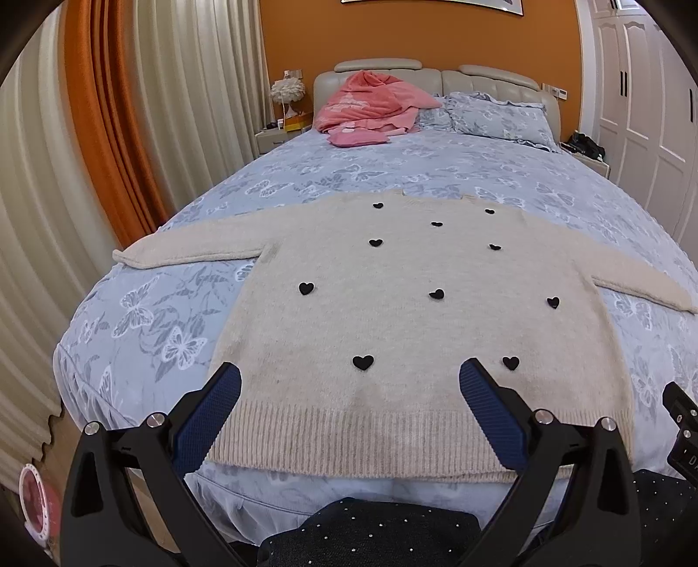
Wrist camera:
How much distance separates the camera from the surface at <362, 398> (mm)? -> About 218 mm.
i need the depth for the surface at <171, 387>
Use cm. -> 23.7 cm, roughly.
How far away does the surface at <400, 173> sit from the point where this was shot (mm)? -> Around 675 mm.
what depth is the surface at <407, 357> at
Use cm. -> About 24.8 cm from the camera.
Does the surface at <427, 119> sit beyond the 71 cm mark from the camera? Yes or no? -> yes
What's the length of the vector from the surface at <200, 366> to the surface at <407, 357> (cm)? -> Roughly 22.7 cm in a straight line.
